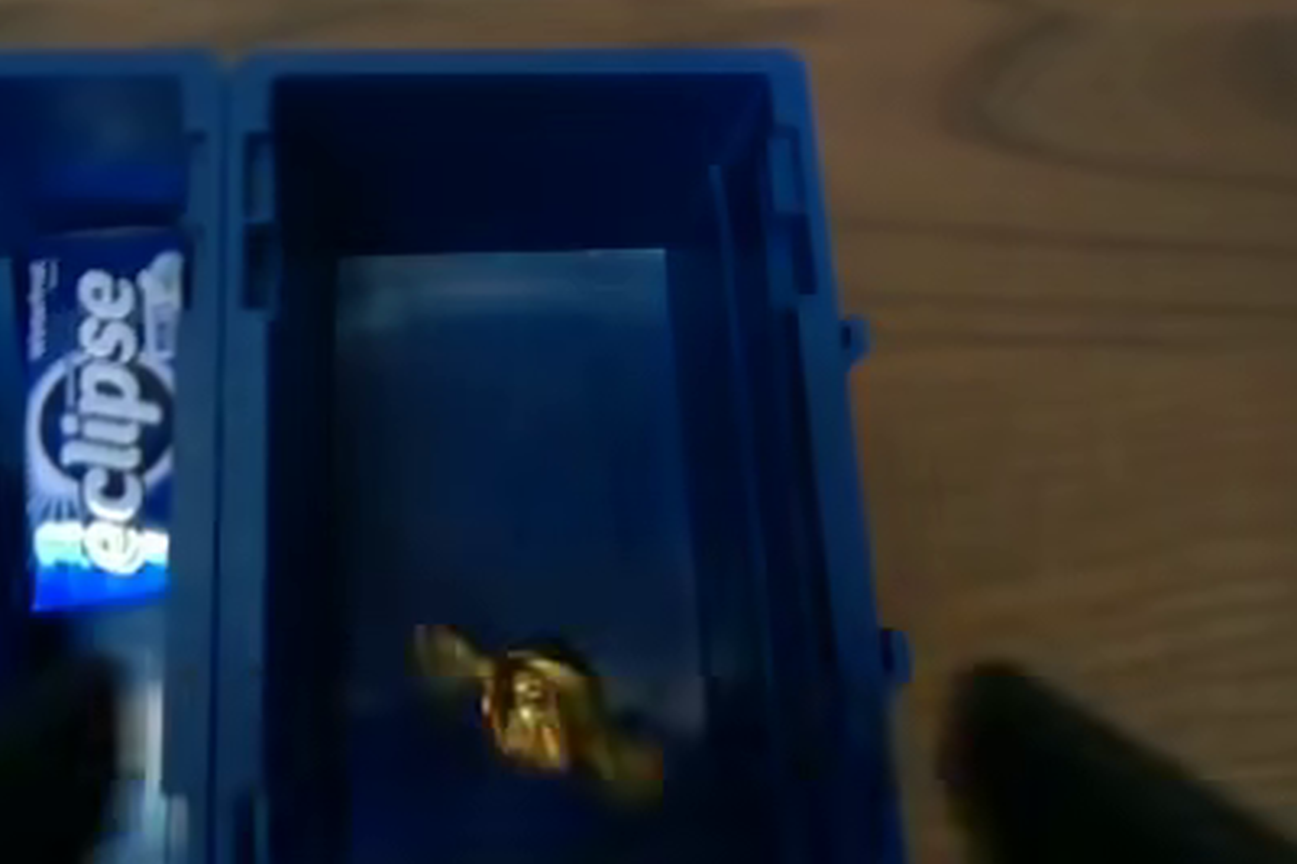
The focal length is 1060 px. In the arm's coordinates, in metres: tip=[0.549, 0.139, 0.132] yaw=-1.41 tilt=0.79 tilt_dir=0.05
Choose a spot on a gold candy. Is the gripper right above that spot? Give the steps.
Gold candy: pixel (541, 707)
Where the gripper would land: (490, 653)
Gap right in the image ~ 0.010 m
Gap up in the image ~ -0.011 m
Image right, in the arm's axes = (cos(yaw), sin(yaw)) = (cos(-1.41), sin(-1.41)) = (0.160, -0.987)
Image up, in the arm's axes = (-sin(yaw), cos(yaw)) = (0.987, 0.160)
Move = gap right * image right + gap up * image up = 0.010 * (0.160, -0.987) + (-0.011) * (0.987, 0.160) = (-0.009, -0.012) m
Target = tip + move = (0.549, 0.139) + (-0.009, -0.012) = (0.540, 0.127) m
Distance to move = sqrt((-0.009)**2 + (-0.012)**2) = 0.015 m
Lined up (within 0.02 m)? 0.015 < 0.02, so yes
